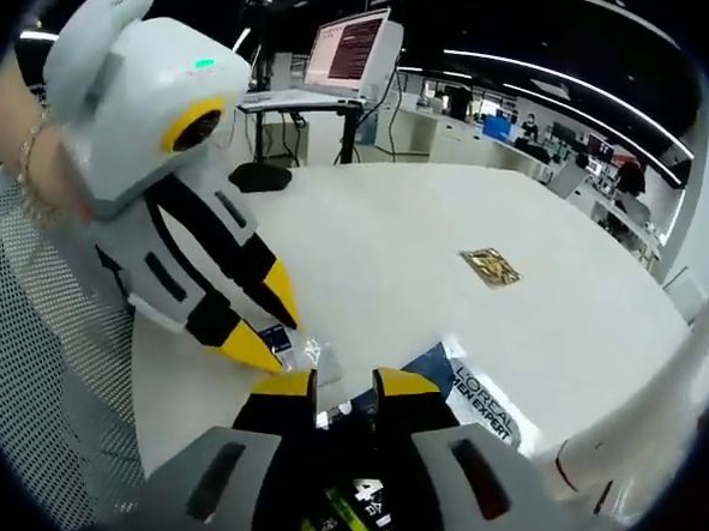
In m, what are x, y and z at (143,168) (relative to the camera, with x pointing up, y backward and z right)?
(0.033, -0.059, -0.071)

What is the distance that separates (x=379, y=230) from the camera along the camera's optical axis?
0.995 feet

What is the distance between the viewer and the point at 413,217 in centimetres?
34.4

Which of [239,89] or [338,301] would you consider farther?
[338,301]

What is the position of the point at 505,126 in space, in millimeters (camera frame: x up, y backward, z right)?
(1439, -2016, 1603)

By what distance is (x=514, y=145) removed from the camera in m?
1.985

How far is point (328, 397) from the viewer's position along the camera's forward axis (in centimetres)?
14.1

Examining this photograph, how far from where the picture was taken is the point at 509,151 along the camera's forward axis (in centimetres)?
205.5

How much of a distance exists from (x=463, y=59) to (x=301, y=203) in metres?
5.666

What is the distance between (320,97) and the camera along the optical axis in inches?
18.64

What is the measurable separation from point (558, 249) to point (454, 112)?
389.9 centimetres

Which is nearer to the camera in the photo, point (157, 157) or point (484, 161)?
point (157, 157)

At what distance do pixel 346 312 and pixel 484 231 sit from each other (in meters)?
0.264

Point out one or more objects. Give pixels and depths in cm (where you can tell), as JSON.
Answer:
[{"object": "clear sachet", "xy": [288, 344]}, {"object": "monitor", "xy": [352, 48], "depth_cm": 44.1}, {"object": "small gold sachet", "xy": [491, 267], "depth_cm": 27.4}]

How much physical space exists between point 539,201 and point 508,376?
632mm

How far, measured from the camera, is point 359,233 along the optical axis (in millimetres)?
292

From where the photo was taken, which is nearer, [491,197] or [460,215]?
[460,215]

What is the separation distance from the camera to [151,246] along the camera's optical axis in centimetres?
8.8
